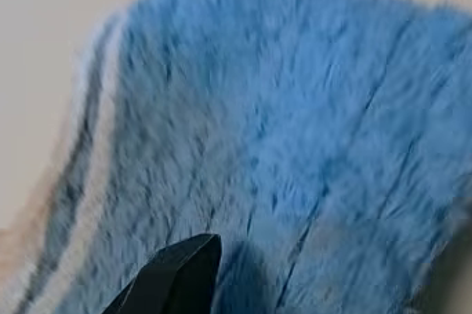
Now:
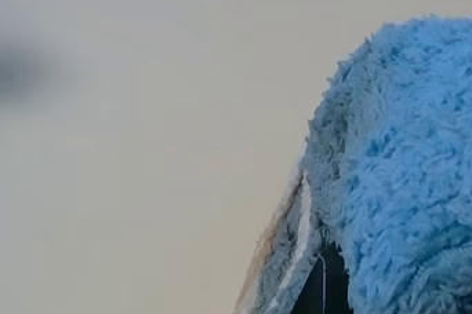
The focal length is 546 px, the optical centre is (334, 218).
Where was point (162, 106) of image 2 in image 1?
out of view
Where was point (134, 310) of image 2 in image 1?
out of view
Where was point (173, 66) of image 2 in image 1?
out of view
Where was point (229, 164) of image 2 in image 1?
out of view
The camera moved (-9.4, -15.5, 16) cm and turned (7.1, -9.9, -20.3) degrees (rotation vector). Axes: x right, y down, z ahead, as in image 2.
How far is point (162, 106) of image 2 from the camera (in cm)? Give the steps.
Match in image 1: out of view, so can't triangulate
Depth by eye ≈ 19.2 cm
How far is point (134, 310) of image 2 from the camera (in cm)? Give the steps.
Match in image 1: out of view, so can't triangulate
Depth by eye ≈ 14.9 cm
